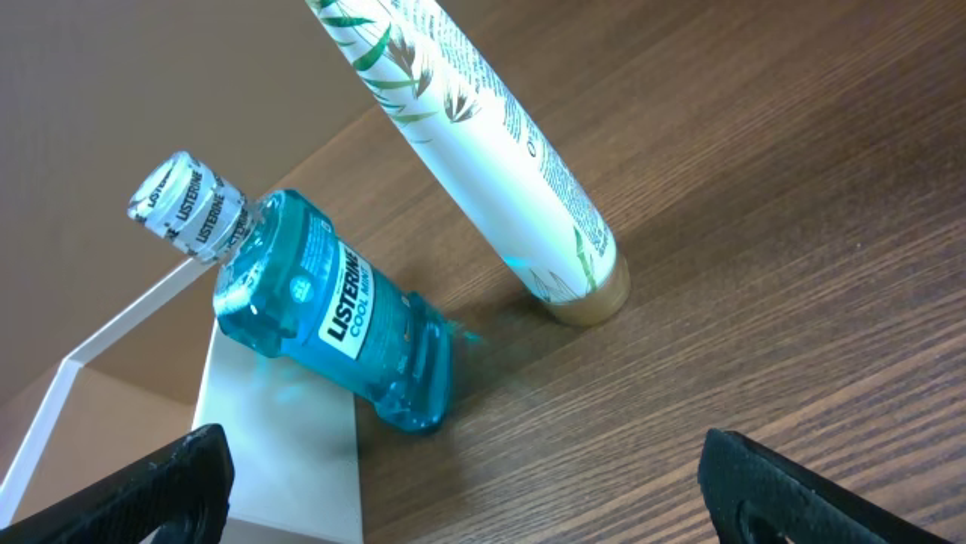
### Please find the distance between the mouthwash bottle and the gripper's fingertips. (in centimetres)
approx. 13.3 cm

